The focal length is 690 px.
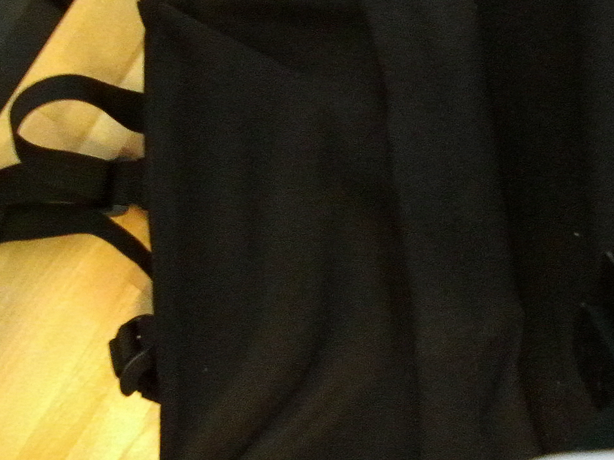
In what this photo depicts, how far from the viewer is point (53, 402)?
415mm

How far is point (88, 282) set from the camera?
426 mm

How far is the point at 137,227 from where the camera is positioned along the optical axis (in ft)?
1.363

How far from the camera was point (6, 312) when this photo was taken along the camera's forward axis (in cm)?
44.4

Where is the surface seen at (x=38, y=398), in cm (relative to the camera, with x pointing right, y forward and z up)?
(-15.7, 42.0, -10.0)

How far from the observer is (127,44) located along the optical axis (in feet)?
1.499

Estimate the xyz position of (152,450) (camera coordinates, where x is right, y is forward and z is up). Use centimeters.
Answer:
(-8.4, 38.3, -12.1)

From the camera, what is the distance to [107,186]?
0.406 meters

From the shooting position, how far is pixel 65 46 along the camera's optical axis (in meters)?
0.476

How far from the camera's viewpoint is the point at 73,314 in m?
0.425

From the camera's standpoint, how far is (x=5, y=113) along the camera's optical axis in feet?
1.570
